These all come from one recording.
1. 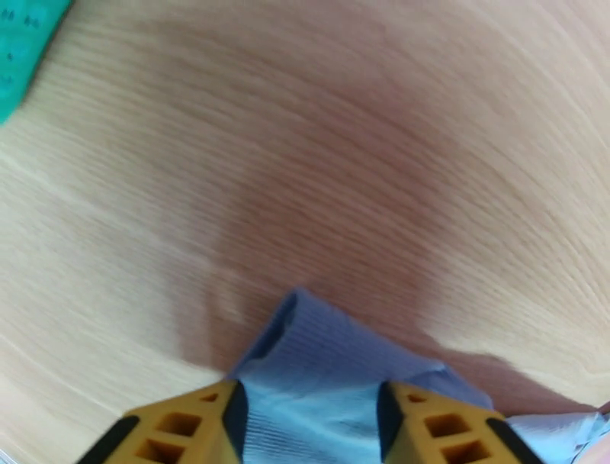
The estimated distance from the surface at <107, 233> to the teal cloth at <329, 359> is 8 cm.
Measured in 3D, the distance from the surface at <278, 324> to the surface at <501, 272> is 8 cm.
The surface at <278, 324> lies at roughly 9 cm from the camera.
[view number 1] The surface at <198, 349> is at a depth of 10 cm.
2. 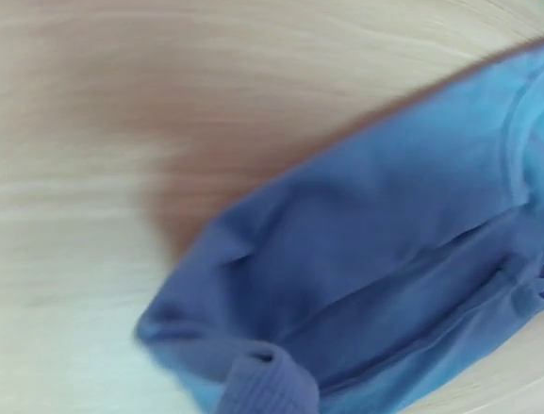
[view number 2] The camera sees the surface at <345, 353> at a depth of 21 cm.
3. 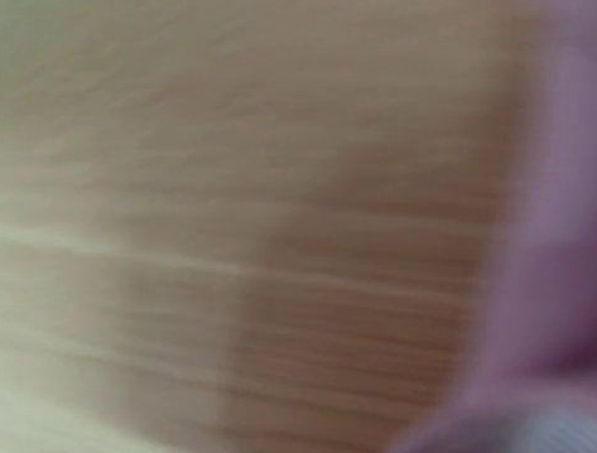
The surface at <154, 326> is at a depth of 12 cm.
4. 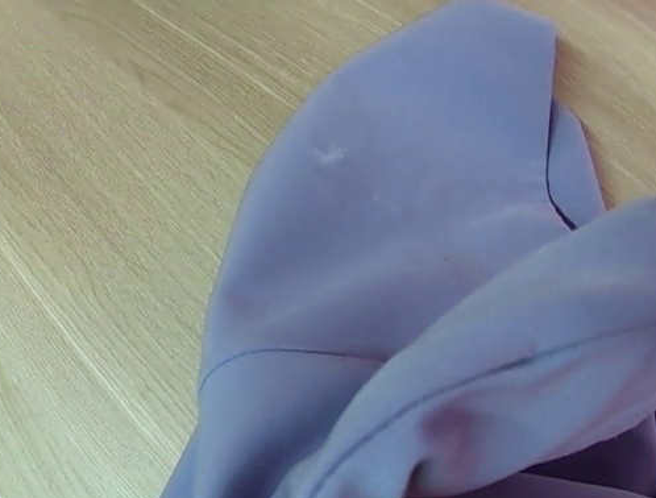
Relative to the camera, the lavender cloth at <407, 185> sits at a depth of 27 cm.
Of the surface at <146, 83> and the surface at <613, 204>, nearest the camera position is the surface at <613, 204>.
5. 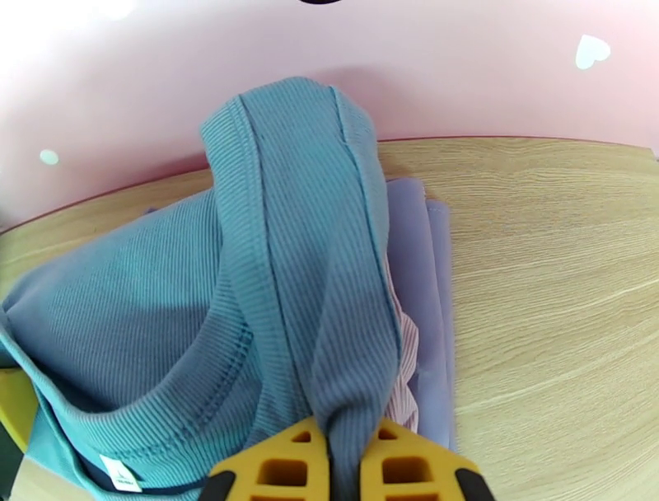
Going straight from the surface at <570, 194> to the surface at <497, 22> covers 16 cm.
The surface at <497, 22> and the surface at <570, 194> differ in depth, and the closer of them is the surface at <497, 22>.
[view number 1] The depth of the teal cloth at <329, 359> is 9 cm.
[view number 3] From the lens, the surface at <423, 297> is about 10 cm away.
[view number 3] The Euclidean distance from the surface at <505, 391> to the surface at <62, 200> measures 11 cm.
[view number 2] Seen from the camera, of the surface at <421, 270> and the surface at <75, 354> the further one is the surface at <421, 270>.
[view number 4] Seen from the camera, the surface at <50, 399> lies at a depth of 26 cm.
